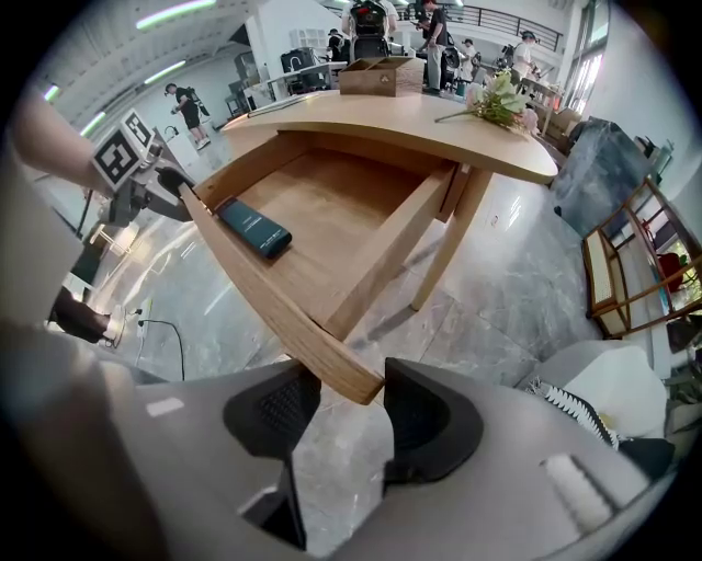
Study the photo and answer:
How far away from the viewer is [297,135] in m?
0.28

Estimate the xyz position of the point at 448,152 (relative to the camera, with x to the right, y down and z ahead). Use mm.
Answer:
(90, -119, 123)

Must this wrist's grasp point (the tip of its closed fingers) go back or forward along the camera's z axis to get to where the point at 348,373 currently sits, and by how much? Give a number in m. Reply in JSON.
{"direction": "back", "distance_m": 0.024}

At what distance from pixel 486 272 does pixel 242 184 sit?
77.8cm

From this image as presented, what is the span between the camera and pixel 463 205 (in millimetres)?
208

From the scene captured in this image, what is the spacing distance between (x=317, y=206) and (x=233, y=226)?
123 mm

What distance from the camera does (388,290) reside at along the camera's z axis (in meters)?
0.53

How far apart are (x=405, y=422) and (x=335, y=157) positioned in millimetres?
389

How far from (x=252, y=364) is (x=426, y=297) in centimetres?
56.5

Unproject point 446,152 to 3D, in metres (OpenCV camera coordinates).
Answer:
(0.090, -0.120, 0.124)

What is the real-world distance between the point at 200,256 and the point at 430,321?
1071mm

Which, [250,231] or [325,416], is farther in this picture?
[325,416]

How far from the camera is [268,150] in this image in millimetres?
254

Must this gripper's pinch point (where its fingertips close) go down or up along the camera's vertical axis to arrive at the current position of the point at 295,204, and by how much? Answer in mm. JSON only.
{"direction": "up", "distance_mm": 161}

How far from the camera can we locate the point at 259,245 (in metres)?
0.18

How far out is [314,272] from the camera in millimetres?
173

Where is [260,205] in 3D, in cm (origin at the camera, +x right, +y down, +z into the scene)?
(-15.5, -11.9, 24.1)

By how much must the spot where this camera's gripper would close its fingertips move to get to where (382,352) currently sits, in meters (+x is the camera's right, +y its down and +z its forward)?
(0.089, 0.163, 0.337)

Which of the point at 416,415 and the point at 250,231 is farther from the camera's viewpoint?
the point at 250,231

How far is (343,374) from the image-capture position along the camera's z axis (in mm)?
83

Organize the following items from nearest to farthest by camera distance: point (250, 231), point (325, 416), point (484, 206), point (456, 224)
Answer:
1. point (250, 231)
2. point (456, 224)
3. point (325, 416)
4. point (484, 206)

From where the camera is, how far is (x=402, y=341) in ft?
1.49

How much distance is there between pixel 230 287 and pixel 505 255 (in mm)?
1140

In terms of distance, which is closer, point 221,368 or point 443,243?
point 443,243

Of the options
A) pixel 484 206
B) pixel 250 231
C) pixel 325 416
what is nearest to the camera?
pixel 250 231

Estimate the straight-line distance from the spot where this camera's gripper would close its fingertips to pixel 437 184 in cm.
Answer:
17.6

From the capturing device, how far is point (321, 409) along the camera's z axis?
38.1 centimetres
